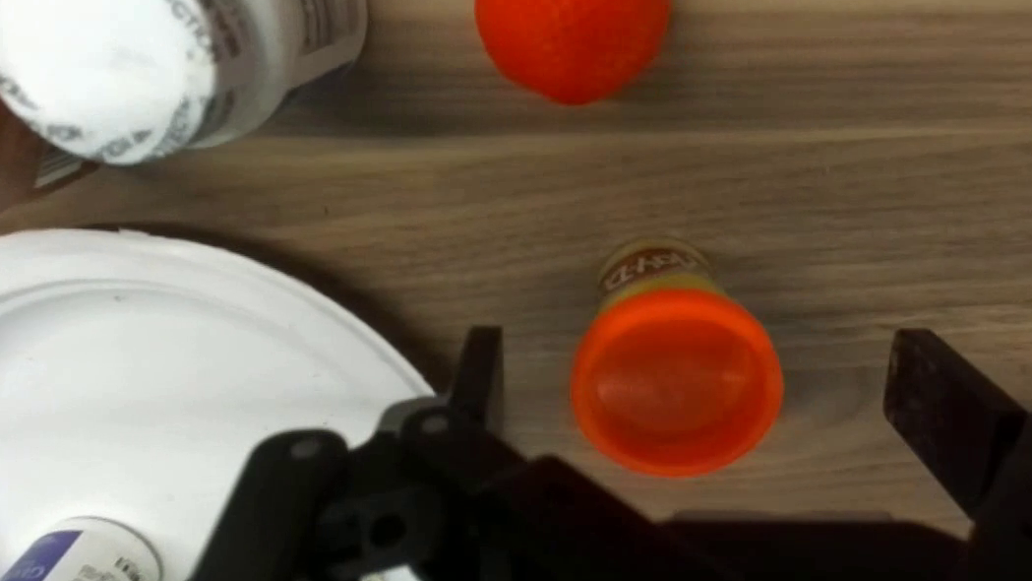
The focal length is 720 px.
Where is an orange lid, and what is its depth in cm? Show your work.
Pixel: (677, 387)
Opposite edges: (572, 383), (782, 383)
Size in pixels = 782 - 572 = 210 px
True size ≈ 5.0 cm
Distance = focal length × true size / size in pixels = 720 × 5.0 / 210 = 17.1 cm
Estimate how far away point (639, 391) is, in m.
0.177
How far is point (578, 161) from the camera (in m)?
0.209
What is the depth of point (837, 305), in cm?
22.5
